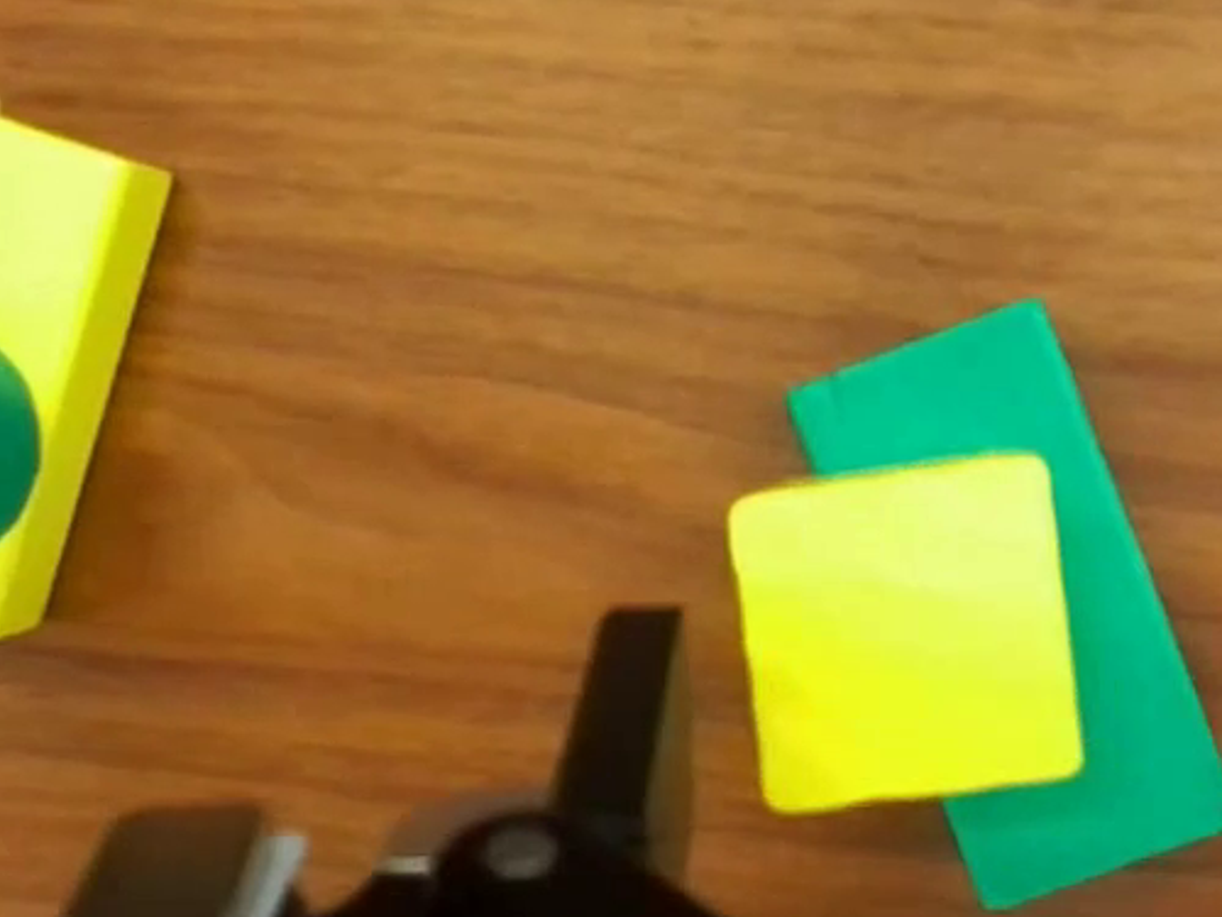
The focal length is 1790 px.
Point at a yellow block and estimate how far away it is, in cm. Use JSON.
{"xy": [907, 639], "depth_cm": 17.1}
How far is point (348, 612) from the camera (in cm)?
22.7
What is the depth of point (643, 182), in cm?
22.2
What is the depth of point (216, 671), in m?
0.229
